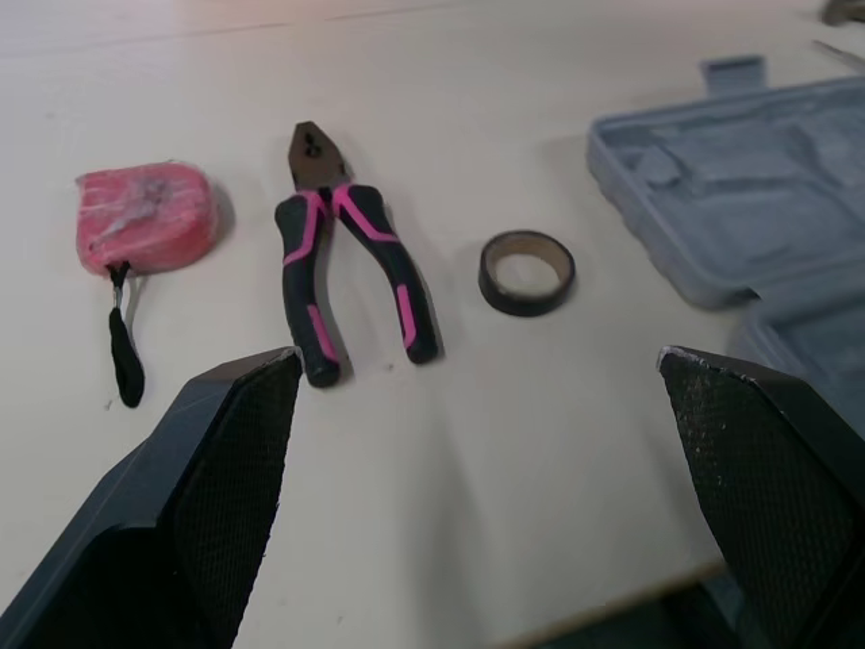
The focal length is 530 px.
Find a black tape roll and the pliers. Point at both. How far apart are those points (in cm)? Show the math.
Black tape roll: at (521, 242), depth: about 24.2 cm
Pliers: at (326, 195), depth: about 24.8 cm
Gap across the image: about 9.3 cm
Depth gap = 24.8 - 24.2 = 0.6 cm
Distance = sqrt(gap across the image^2 + depth gap^2) = sqrt(9.3^2 + 0.6^2) = 9.3 cm
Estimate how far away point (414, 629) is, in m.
0.156
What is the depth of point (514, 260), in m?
0.241
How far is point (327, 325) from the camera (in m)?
0.217
